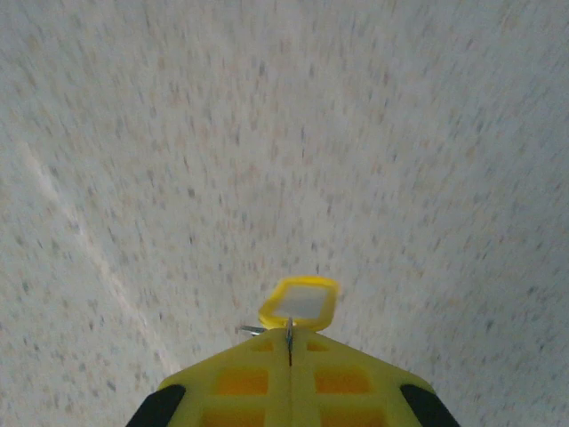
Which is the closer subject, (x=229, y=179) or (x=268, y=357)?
(x=268, y=357)

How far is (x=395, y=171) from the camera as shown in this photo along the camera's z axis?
190 millimetres

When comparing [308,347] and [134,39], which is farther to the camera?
[134,39]

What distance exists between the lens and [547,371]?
20.0 cm

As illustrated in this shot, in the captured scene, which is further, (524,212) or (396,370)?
(524,212)

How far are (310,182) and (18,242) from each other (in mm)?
154

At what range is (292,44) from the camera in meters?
0.18

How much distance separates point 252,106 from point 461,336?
17.2 centimetres

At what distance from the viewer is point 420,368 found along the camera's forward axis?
0.19 m

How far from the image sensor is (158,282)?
0.597 feet

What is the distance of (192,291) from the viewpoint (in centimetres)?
18.4

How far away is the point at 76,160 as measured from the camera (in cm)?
17.7

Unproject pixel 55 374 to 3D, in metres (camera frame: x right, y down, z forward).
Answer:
(-0.120, 0.082, 0.180)

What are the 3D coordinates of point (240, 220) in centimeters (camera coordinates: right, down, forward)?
(-2.4, 0.2, 18.4)

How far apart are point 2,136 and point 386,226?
20.4 centimetres

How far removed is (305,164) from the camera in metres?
0.19

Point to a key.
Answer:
(252, 330)

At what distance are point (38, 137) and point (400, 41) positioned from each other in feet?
0.65
